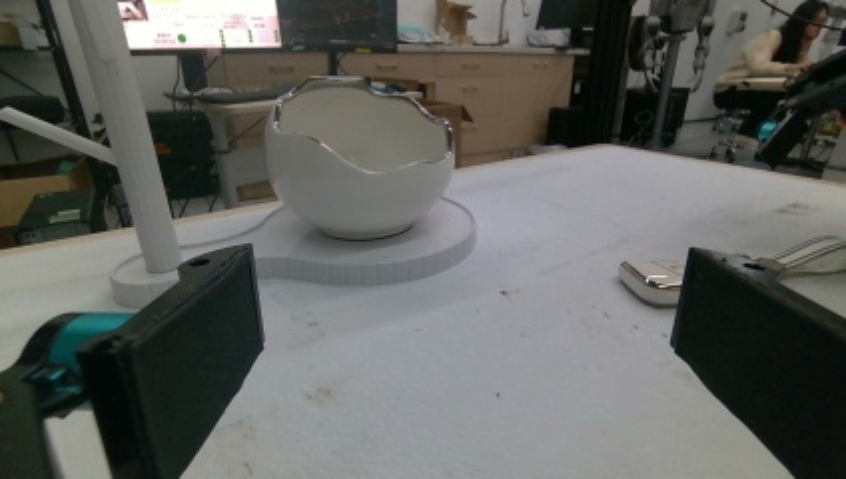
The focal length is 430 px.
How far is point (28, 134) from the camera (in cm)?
214.2
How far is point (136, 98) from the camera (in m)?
0.230
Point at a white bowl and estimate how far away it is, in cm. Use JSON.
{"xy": [360, 150], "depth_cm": 35.7}
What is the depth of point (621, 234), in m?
0.357
